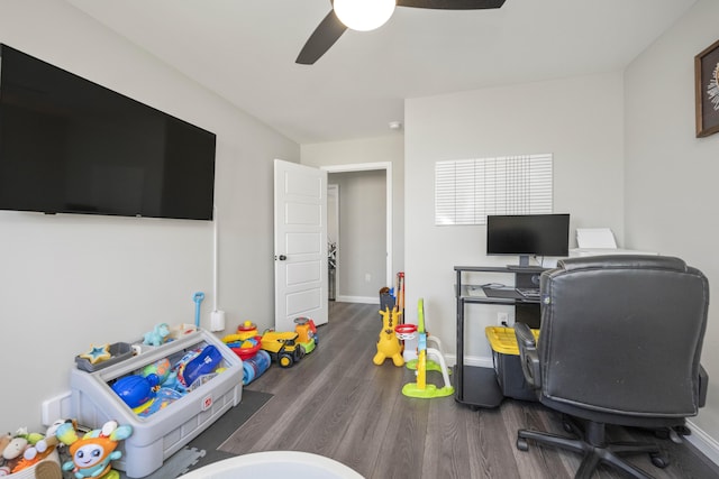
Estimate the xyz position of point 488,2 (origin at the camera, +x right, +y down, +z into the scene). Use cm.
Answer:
(55, -101, 125)

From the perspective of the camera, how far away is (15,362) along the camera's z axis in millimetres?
1434

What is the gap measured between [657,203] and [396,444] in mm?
2236

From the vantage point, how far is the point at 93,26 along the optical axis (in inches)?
68.4

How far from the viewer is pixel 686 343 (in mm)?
1104

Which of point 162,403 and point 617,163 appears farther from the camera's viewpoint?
point 617,163

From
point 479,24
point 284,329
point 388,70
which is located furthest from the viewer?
point 284,329

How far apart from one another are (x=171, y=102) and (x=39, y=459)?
2219mm

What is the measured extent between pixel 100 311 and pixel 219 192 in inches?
50.9

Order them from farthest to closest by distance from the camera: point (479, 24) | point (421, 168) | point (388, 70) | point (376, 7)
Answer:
point (421, 168), point (388, 70), point (479, 24), point (376, 7)

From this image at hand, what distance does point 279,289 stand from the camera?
3.25 metres

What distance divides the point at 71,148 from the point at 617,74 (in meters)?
3.69

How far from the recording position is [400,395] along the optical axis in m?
2.13

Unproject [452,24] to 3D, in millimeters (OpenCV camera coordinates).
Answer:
(558, -1299, 1760)

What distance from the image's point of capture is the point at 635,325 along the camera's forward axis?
3.62 ft

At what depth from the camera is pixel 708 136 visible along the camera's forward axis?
1.54m

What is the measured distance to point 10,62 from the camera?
1320 millimetres

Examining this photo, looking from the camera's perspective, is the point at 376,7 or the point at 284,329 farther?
the point at 284,329

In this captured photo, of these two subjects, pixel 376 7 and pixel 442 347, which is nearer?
pixel 376 7

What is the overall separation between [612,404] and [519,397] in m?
0.93

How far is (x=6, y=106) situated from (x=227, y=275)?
5.87 feet

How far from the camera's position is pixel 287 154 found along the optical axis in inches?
148

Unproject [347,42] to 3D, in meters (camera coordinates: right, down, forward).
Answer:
(-0.08, -1.29, 1.91)
